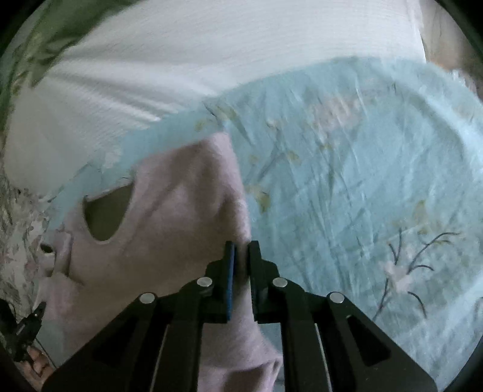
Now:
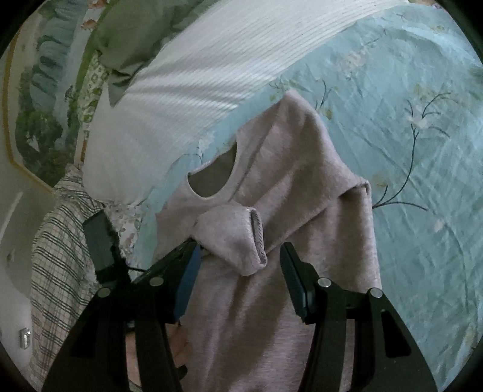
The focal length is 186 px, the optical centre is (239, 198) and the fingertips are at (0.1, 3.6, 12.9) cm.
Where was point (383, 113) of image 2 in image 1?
[354, 239]
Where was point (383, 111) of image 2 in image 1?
[356, 236]
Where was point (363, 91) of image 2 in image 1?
[338, 180]
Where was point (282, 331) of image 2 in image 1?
out of view
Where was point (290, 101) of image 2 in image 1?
[210, 157]
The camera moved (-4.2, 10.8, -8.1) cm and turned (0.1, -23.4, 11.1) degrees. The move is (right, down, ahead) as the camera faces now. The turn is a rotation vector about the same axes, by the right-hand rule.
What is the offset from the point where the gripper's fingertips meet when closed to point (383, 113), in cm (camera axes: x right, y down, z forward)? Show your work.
Match in image 1: (354, 239)
Lens distortion: too large to triangulate
Depth by eye ≈ 15.0 cm
Right of the camera ≈ 16.6 cm
Down from the camera ≈ -9.9 cm
Offset = (right, down, depth) - fingertips = (16.6, -9.9, 15.0) - (0.1, 3.6, 12.9) = (16.5, -13.5, 2.1) cm
Would closing now pinch that exact spot? no
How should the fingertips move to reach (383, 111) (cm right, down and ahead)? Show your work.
Match in image 1: (356, 236)
Lens distortion: too large to triangulate
Depth by eye ≈ 15.0 cm
Right of the camera ≈ 16.8 cm
Down from the camera ≈ -10.2 cm
Offset = (right, down, depth) - fingertips = (16.8, -10.2, 15.0) - (0.1, 3.6, 12.9) = (16.7, -13.8, 2.1) cm
Would closing now pinch that exact spot? no
